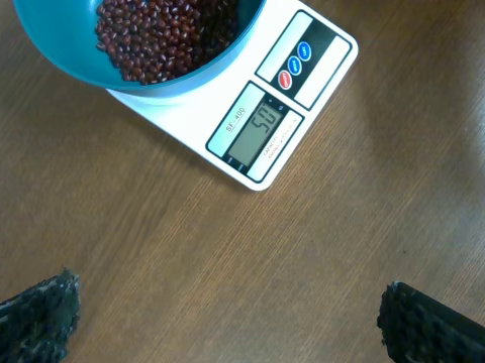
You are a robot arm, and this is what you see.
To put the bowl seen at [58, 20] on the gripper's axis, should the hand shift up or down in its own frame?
up
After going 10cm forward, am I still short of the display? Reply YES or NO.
YES
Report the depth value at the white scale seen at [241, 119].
roughly 27.1cm
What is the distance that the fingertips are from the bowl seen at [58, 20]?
roughly 23.8cm
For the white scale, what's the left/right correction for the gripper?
0.6cm right
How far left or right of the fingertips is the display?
2.5cm right
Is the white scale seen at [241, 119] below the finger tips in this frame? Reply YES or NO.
NO
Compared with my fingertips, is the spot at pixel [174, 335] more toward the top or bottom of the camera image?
bottom
